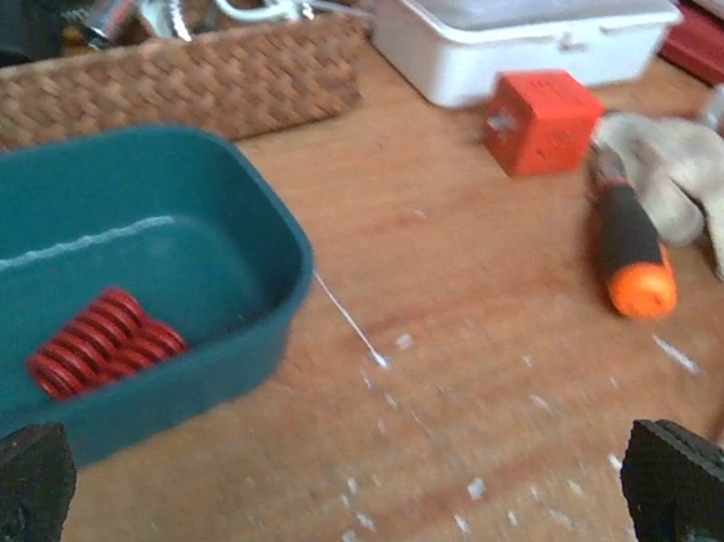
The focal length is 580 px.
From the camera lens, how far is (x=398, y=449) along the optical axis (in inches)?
10.79

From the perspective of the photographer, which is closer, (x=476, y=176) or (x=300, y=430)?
(x=300, y=430)

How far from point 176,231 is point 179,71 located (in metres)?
0.102

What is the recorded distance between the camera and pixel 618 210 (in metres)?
0.377

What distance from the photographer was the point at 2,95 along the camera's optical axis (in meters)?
0.310

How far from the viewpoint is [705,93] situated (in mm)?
585

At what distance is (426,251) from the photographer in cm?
37.1

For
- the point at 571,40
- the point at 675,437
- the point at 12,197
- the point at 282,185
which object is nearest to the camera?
the point at 675,437

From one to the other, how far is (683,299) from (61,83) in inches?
15.79

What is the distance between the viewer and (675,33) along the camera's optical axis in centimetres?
60.9

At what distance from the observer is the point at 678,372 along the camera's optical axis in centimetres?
32.7

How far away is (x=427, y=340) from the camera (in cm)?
32.2

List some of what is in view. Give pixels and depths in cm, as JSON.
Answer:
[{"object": "teal tray", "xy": [216, 365], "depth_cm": 23.4}, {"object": "counter", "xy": [451, 375], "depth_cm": 30.7}, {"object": "red spring", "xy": [98, 343], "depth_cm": 25.9}]

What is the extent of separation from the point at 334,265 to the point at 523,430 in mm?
142

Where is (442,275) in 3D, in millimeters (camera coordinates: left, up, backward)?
(-49, -3, -358)

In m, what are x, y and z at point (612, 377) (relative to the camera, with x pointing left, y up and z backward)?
(-0.136, -0.058, -0.320)

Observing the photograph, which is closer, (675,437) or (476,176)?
(675,437)

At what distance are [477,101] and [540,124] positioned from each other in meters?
0.109
